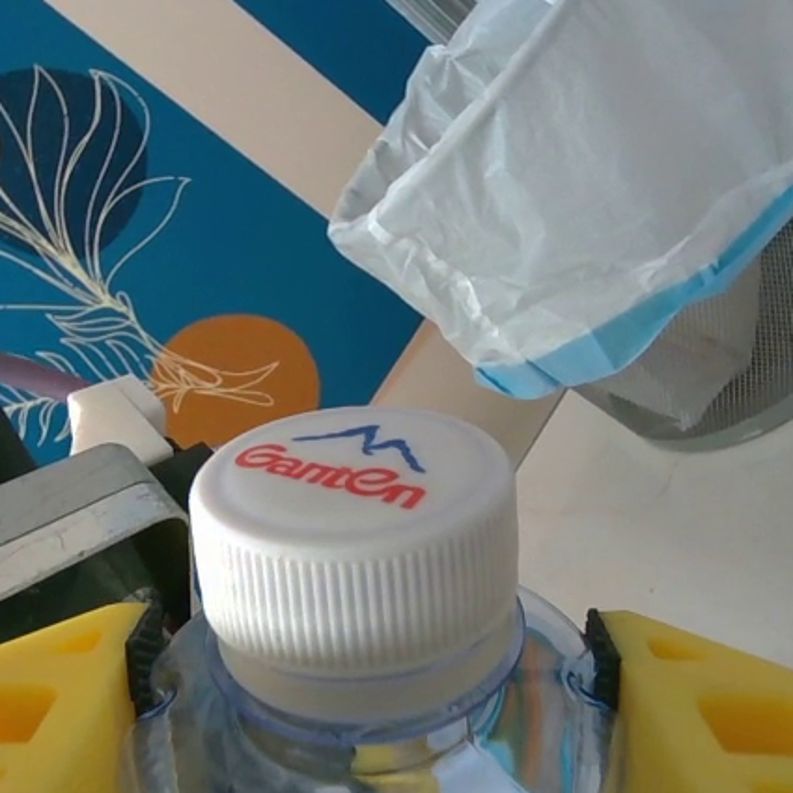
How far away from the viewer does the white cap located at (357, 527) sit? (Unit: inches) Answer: 2.5 inches
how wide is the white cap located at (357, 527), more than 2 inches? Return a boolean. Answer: False
